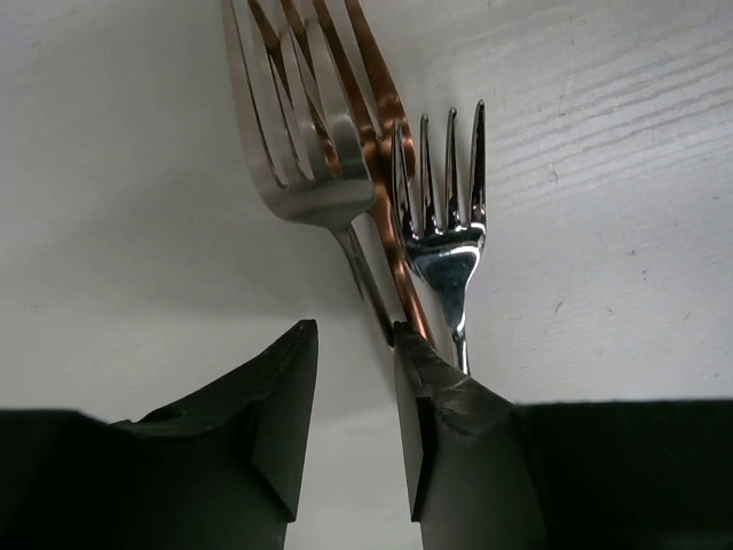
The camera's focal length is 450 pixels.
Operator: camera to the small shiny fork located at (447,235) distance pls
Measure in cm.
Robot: It's 13.3cm away.
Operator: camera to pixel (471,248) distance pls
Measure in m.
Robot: It's 0.136m away.
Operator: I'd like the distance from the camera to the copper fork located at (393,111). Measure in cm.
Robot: Roughly 11.1cm.
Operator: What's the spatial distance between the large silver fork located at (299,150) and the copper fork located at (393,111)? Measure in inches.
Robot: Approximately 1.1in.
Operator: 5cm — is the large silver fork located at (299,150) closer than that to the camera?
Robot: no
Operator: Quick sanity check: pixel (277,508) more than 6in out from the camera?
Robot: no
